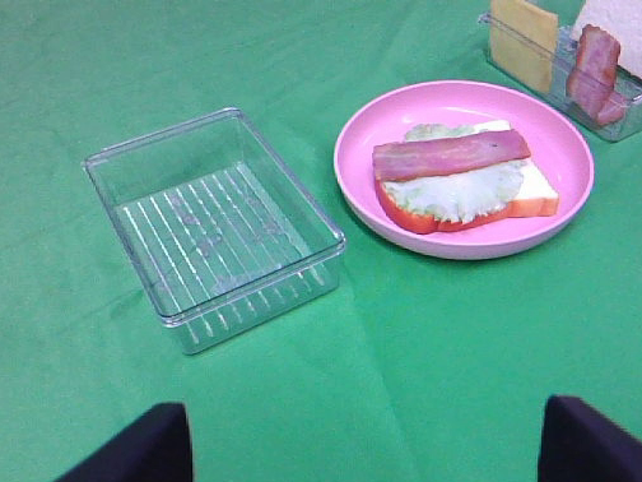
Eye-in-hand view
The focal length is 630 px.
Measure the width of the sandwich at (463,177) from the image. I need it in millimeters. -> approx. 135 millimeters
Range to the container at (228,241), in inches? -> approx. 19.7 inches
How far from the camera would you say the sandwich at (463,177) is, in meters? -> approx. 0.504 meters
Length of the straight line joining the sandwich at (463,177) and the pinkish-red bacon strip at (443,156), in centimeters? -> approx. 2.9 centimeters
